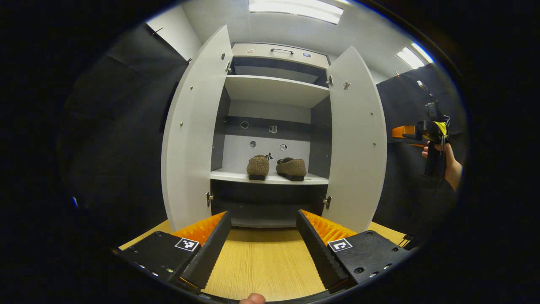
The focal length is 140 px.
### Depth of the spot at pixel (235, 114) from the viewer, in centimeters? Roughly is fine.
74

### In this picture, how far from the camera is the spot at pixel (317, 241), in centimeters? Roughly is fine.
8

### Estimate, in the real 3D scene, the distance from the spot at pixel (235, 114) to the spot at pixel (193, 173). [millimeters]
524

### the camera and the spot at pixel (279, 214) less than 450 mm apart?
No

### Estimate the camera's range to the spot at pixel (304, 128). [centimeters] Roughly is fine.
78

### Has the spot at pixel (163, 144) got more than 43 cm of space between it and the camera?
No

